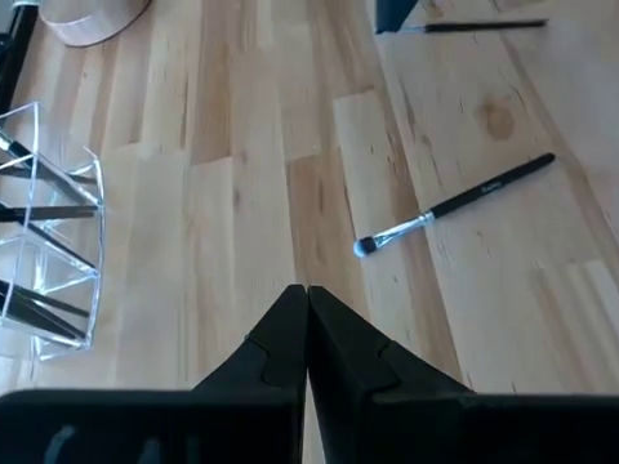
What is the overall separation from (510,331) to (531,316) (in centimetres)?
1.5

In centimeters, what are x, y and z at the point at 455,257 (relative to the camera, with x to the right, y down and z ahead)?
(8.8, 1.5, 26.3)

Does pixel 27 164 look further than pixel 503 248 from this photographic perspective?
Yes

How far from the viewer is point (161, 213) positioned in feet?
1.09

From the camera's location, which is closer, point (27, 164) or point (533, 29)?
point (27, 164)

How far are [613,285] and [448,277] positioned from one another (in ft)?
0.27

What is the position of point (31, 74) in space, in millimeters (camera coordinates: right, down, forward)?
(-334, -191, 474)

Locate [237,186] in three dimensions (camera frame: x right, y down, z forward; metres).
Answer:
(-0.057, -0.036, 0.326)

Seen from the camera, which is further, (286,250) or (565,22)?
(565,22)

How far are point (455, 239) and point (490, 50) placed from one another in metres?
0.16

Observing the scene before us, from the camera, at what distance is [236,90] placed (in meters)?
0.37

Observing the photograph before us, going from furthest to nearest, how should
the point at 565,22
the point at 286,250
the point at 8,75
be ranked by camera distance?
the point at 8,75, the point at 565,22, the point at 286,250

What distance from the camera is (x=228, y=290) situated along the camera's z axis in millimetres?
287

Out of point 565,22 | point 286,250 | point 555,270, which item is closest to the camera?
point 555,270

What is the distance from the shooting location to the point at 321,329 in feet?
0.28

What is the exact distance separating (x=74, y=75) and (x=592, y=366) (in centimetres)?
52.9

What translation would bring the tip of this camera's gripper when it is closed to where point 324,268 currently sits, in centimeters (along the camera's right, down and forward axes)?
(0.9, 0.4, 16.9)

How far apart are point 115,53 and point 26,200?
190 mm

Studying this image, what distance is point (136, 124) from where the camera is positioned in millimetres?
387

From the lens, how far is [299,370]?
6.4 centimetres

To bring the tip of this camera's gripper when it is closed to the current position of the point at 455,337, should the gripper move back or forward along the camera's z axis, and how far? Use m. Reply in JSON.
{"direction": "forward", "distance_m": 0.132}

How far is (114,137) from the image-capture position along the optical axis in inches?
15.24

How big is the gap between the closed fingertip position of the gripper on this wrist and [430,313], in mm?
160

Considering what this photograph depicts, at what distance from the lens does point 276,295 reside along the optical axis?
10.94 inches

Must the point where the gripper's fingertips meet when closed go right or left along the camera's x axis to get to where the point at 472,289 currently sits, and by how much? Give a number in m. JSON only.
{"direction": "right", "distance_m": 0.094}

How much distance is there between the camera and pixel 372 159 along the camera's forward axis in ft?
1.01

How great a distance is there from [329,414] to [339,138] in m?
0.27
